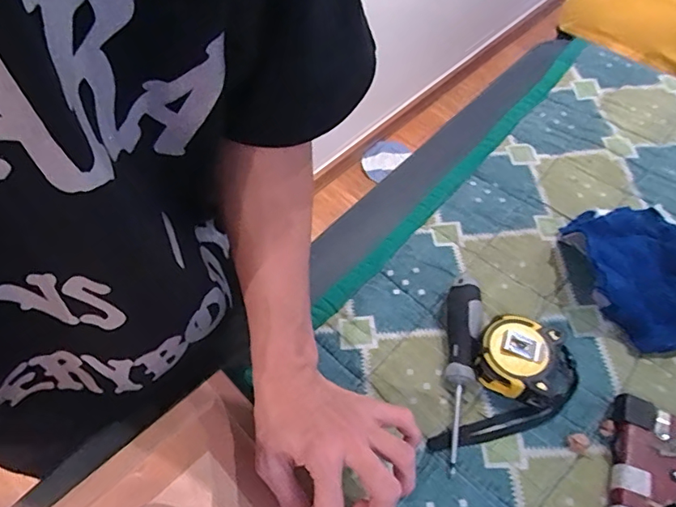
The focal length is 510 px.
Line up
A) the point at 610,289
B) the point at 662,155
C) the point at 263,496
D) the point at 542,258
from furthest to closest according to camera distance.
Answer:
the point at 662,155, the point at 542,258, the point at 610,289, the point at 263,496

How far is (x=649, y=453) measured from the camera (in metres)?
0.41

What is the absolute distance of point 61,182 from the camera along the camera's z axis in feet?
0.65

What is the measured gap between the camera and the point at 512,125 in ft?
2.06

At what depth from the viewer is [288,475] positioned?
0.36 metres

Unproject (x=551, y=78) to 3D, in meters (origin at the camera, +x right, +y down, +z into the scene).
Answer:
(0.275, -0.226, 0.677)

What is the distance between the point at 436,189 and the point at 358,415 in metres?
0.29

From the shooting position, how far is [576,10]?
1.43 meters

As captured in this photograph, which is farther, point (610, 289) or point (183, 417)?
point (610, 289)

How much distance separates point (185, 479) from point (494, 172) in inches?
17.53

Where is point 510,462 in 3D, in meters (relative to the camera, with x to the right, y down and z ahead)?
(0.137, 0.167, 0.415)

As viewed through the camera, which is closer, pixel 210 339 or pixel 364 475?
pixel 364 475

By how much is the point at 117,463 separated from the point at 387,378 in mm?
234

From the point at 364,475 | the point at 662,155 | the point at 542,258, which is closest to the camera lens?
the point at 364,475

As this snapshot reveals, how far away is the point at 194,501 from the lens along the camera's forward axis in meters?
0.38

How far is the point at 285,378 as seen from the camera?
1.218 ft

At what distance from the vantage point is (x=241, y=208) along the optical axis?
352mm

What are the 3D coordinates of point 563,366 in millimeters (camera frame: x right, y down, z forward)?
(195, 98, 456)

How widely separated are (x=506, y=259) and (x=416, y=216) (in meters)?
0.10

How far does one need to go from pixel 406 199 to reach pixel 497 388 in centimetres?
23.0

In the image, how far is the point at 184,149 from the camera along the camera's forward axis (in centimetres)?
29.1

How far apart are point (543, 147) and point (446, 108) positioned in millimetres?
1285

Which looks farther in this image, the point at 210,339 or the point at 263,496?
the point at 210,339
